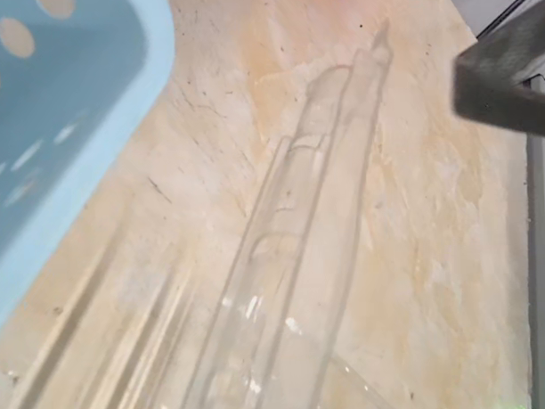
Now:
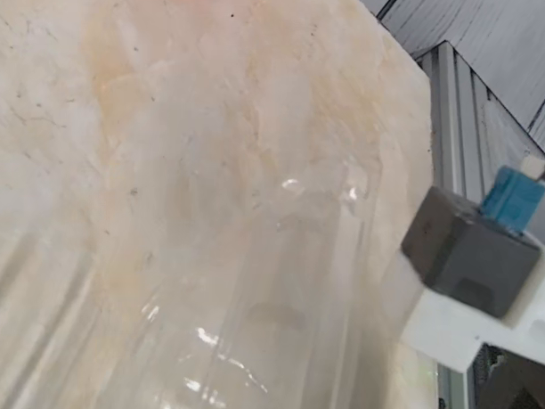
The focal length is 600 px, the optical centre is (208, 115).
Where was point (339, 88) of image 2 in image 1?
[449, 112]
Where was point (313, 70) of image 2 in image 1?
[427, 91]
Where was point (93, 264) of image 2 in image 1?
[246, 256]
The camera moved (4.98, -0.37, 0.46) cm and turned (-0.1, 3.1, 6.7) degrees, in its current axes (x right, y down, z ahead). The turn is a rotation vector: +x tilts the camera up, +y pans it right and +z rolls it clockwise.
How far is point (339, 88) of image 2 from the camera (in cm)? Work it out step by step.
Match in image 1: (449, 112)
Lens distortion: small
Without the rotation = (449, 112) rotated by (0.1, -3.1, -6.7) degrees = (410, 85)
Disparity in x = 410 - 339 = 71 px
Pixels from centre = 410 - 208 = 202 px
Depth = (focal length * move right - pixels from centre * move ahead) / disparity = (600 * 4.98 - 202 * 0.46) / 71 = (2988 - 92.92) / 71 = 2895.08 / 71 = 40.8 cm
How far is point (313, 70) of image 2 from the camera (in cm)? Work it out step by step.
Match in image 1: (427, 91)
Lens distortion: small
Without the rotation = (427, 91) rotated by (0.1, -3.1, -6.7) degrees = (387, 67)
Disparity in x = 387 - 313 = 74 px
Pixels from centre = 387 - 208 = 179 px
Depth = (focal length * move right - pixels from centre * move ahead) / disparity = (600 * 4.98 - 179 * 0.46) / 74 = (2988 - 82.34) / 74 = 2905.66 / 74 = 39.3 cm
